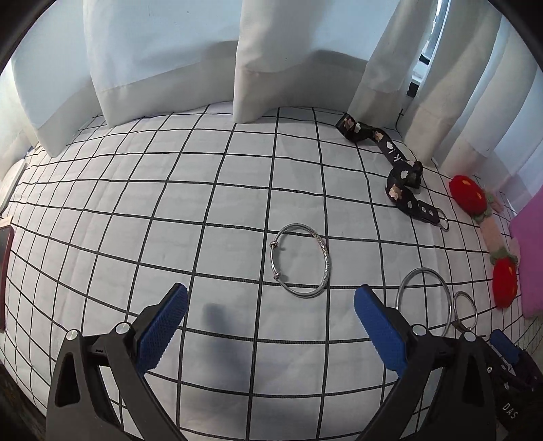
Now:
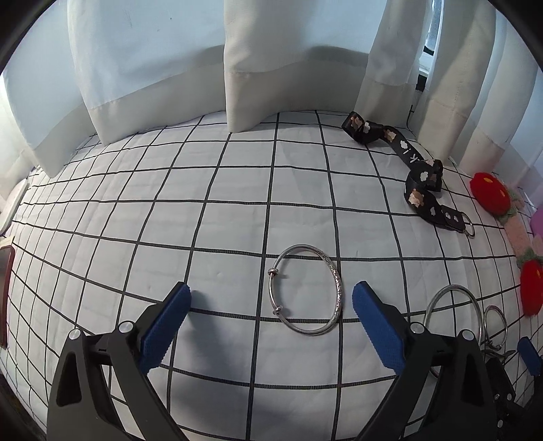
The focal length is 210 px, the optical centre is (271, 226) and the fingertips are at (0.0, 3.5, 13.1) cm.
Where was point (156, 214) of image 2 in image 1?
[169, 192]
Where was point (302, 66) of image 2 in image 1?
[305, 68]
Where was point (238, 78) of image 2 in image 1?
[247, 76]
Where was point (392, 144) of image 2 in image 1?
[379, 144]
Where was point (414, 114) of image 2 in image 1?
[403, 117]
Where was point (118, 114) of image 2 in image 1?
[128, 98]
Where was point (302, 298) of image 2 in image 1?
[297, 267]
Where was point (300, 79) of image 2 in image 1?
[302, 79]
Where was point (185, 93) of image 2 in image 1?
[194, 83]
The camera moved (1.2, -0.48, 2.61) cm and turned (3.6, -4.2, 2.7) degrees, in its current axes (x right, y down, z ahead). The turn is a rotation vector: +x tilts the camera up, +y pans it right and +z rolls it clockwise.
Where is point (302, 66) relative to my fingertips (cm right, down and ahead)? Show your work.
Same point in image 1: (305, 68)
Lens distortion: too large to triangulate
Depth by eye ≈ 17.4 cm
Right of the camera ≈ 3.3 cm
Down from the camera ≈ -17.1 cm
From the fingertips = (right, down, depth) − fingertips = (3.3, -17.1, 17.4) − (0.0, 3.5, 13.1) = (3.3, -20.6, 4.3) cm
Would the fingertips close on that exact spot? no
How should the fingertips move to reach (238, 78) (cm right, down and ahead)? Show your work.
Same point in image 1: (247, 76)
Lens distortion: significant, but it mostly cancels in the depth
Without the rotation = (247, 76) rotated by (-3.6, 4.2, -2.7) degrees = (257, 97)
Parallax in x = 257 − 238 = 19 px
Pixels from centre = 257 − 271 = -14 px
Depth = (focal length × move right − pixels from centre × move ahead) / parallax = (210 × 1.2 − (-14) × 2.61) / 19 = (252 − (-36.54)) / 19 = 288.54 / 19 = 15.2 cm
Right of the camera ≈ -3.0 cm
Down from the camera ≈ -13.3 cm
From the fingertips = (right, down, depth) − fingertips = (-3.0, -13.3, 15.2) − (0.0, 3.5, 13.1) = (-3.0, -16.8, 2.1) cm
Would the fingertips close on that exact spot? no
